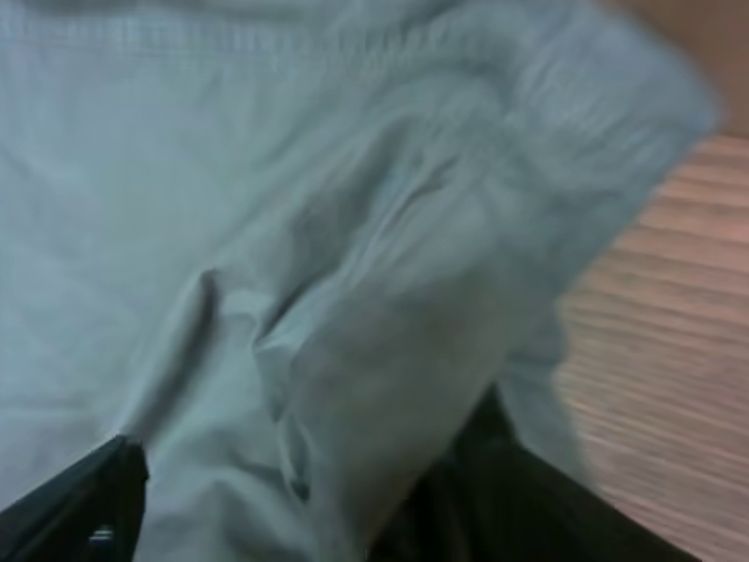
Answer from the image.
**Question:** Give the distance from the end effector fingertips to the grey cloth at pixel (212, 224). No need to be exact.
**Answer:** roughly 127 mm

